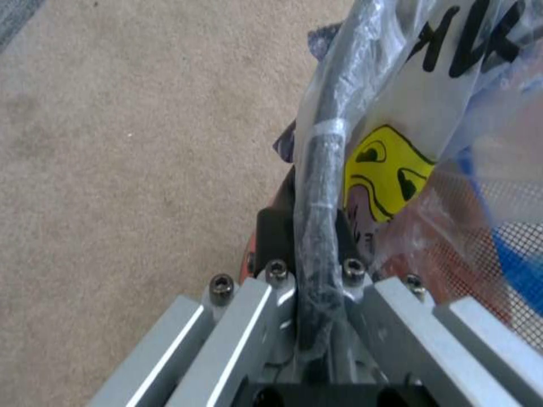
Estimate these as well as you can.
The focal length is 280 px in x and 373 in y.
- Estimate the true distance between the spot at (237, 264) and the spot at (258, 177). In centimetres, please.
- Roughly 10.9 cm in a straight line.
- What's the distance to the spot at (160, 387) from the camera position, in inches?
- I'd say 2.5 in.
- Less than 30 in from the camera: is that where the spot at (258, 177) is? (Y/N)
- Y
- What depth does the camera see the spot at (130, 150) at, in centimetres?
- Depth: 39.9 cm.
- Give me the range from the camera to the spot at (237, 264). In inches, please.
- The camera is 15.4 in from the spot at (237, 264).
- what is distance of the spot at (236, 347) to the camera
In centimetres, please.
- About 6.7 cm.
